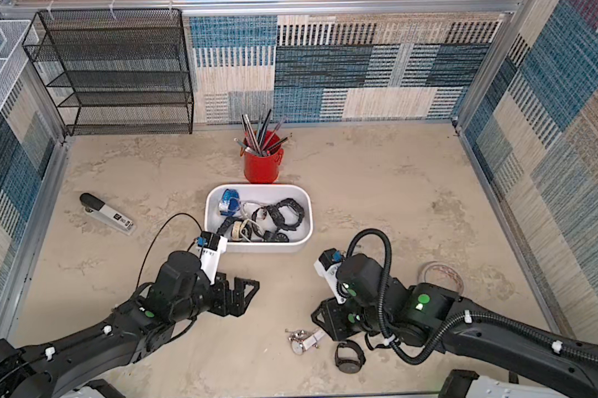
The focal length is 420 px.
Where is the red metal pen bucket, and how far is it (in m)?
(262, 150), 1.068 m
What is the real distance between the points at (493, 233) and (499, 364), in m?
0.578
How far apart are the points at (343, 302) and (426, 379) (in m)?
0.261
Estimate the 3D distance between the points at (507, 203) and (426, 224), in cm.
24.1
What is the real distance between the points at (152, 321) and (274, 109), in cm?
75.5
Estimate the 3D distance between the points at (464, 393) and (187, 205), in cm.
68.3
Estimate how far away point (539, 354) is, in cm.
48.3
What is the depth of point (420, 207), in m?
1.056
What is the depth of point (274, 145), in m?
1.047
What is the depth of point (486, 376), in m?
0.653
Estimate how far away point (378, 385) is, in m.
0.803
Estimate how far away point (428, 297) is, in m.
0.587
